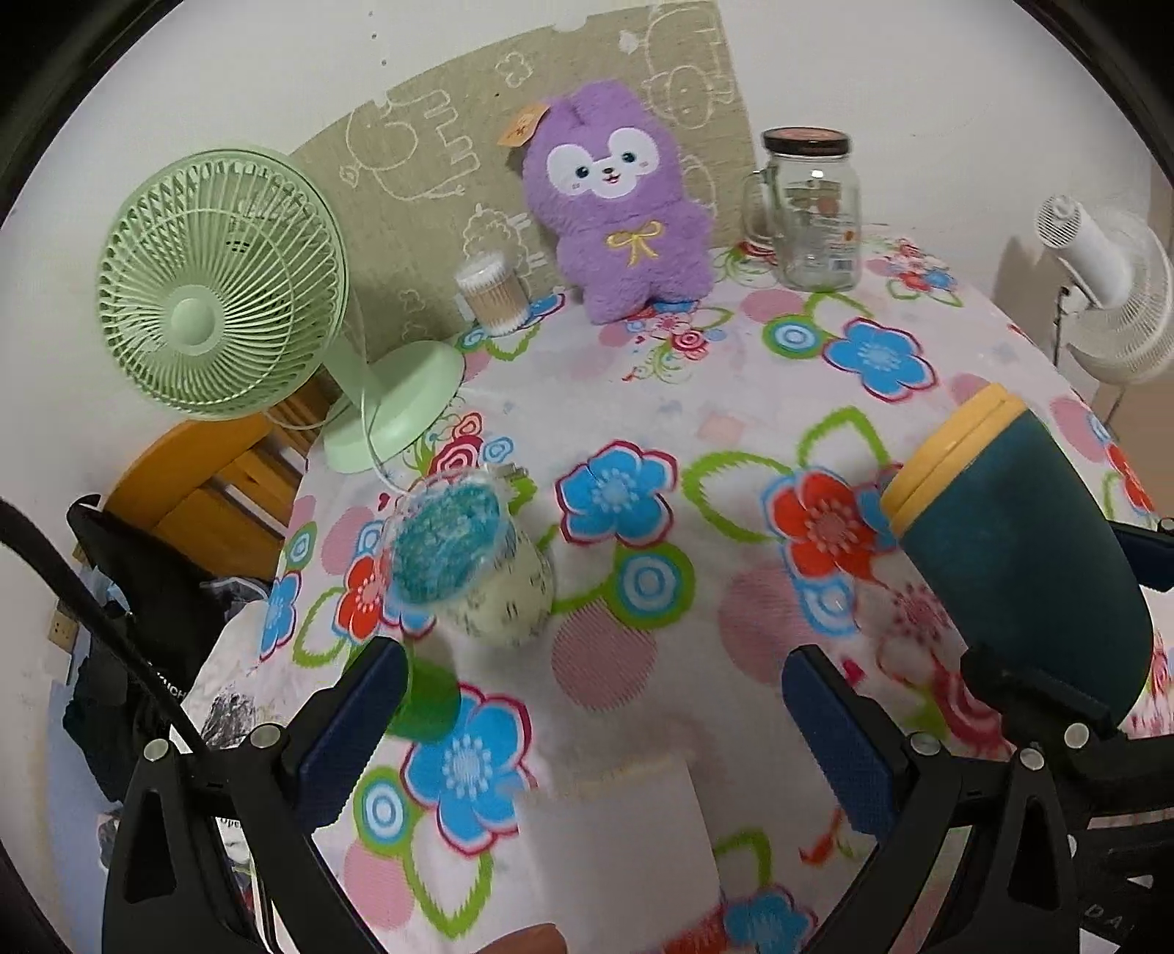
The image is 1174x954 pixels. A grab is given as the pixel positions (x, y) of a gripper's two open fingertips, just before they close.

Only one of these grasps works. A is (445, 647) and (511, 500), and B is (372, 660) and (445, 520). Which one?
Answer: A

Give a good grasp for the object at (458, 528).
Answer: [[424, 631], [531, 507]]

